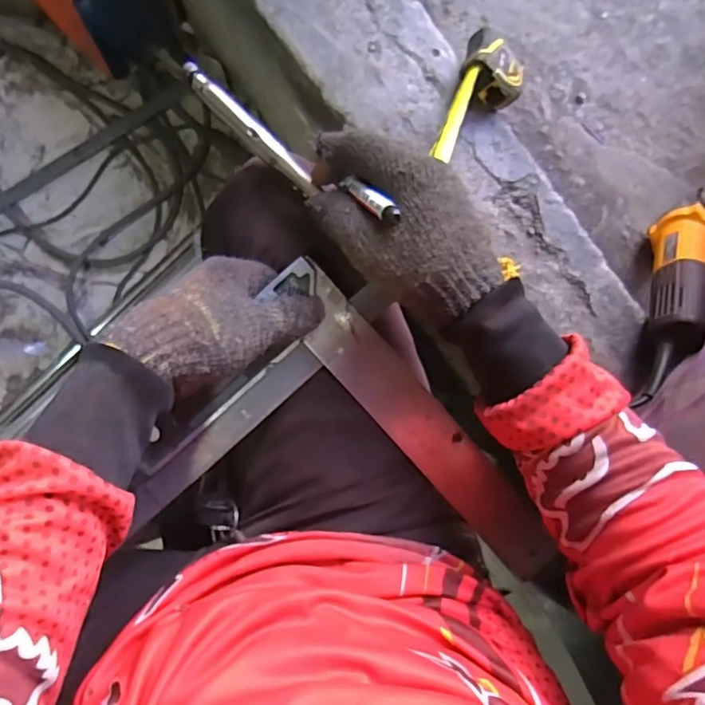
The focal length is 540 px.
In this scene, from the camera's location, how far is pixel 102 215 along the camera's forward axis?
901 mm

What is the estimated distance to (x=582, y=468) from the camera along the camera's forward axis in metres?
0.310

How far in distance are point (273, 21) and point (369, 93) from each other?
4.73 inches

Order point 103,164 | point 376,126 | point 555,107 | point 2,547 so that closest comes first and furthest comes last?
1. point 2,547
2. point 376,126
3. point 555,107
4. point 103,164

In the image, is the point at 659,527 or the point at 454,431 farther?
the point at 454,431

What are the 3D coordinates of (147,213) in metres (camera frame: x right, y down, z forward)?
(-0.339, -0.231, 0.897)

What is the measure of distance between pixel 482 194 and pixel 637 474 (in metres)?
0.357

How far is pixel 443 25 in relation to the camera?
67.6 centimetres

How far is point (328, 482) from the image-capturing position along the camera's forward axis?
0.399 m

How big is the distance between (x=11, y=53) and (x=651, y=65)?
96.3 centimetres

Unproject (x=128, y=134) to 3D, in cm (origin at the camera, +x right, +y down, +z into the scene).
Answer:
(-37.0, -35.9, 89.0)

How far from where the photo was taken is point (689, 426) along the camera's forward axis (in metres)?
0.411

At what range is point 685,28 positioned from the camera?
70.1 centimetres

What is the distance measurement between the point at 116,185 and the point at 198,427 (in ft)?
2.210

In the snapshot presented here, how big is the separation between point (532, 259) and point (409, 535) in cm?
33.0

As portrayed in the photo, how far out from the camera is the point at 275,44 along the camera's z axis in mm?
577

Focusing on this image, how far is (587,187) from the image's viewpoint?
68.7cm

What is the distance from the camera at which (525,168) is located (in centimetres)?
57.1

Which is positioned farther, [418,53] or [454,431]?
[418,53]

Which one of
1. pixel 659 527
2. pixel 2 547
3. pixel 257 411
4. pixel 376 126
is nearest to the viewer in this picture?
pixel 2 547

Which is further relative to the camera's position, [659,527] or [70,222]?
[70,222]

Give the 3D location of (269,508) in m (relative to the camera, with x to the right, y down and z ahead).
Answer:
(-0.063, 0.120, 0.415)
